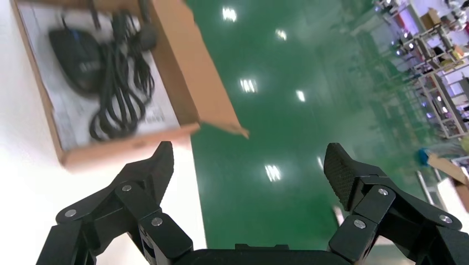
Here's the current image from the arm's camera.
<question>Does a 4.4cm opening suffice to grasp the black mouse @ (75,45) across its width? Write 1 for yes and 0 for no.</question>
<answer>0</answer>
<question>how big is the black mouse @ (75,45) lengthwise</question>
<answer>10.0cm</answer>
<question>What distance separates the box @ (181,70) from the camera?</question>
<answer>37.5cm</answer>
